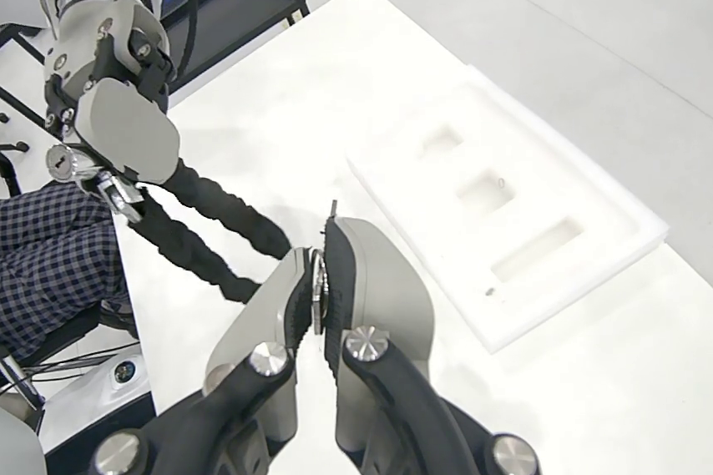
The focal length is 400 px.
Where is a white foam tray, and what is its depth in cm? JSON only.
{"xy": [507, 213], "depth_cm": 42.9}
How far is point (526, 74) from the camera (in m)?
1.256
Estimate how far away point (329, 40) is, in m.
0.668
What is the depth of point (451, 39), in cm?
142.0
